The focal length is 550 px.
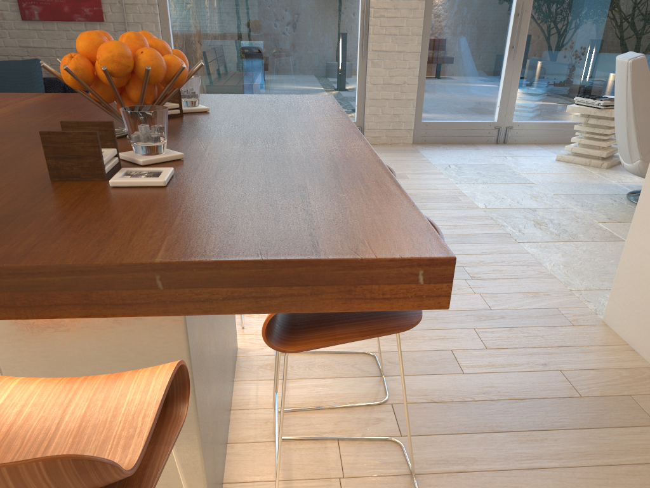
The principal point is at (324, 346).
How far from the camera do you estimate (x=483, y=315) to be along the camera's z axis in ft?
8.39

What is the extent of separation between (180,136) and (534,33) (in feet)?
18.6

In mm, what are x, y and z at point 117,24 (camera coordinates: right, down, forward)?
(-1975, -3064, 5258)

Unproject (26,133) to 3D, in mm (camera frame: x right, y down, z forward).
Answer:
(-729, -522, 1351)

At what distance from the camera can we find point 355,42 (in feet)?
18.3

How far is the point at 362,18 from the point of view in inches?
213

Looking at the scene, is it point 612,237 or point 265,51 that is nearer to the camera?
point 612,237

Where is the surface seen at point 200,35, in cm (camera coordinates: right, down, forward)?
(-123, -306, 544)

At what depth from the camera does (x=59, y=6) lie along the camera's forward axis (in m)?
5.12

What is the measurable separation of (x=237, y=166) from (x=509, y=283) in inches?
83.5

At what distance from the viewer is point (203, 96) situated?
6.64ft

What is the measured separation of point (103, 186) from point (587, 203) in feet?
13.4

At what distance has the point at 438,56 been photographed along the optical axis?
18.7ft

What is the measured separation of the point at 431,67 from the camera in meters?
5.75

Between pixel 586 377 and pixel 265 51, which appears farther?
pixel 265 51

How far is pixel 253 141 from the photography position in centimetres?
130

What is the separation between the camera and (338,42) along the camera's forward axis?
5568 millimetres

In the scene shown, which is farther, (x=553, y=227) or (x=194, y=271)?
(x=553, y=227)

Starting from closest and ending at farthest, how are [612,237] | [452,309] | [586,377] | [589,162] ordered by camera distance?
[586,377], [452,309], [612,237], [589,162]

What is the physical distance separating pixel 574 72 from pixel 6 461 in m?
6.74

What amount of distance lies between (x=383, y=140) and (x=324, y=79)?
0.87 metres

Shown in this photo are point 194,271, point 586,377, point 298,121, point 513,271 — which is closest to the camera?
point 194,271

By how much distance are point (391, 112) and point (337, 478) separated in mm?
5139
